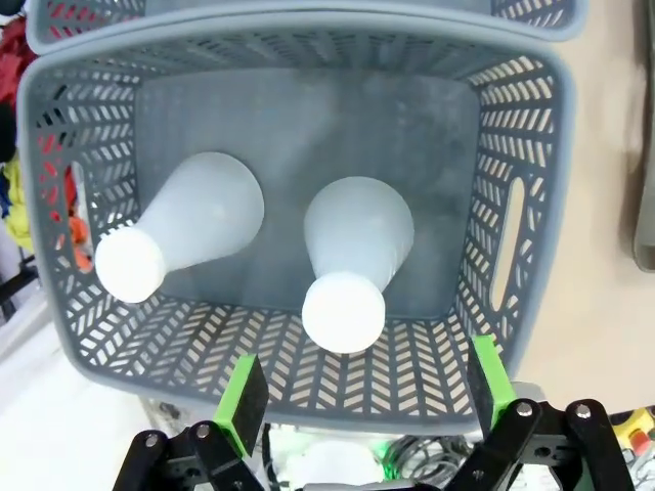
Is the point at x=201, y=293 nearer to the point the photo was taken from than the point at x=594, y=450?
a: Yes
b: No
b
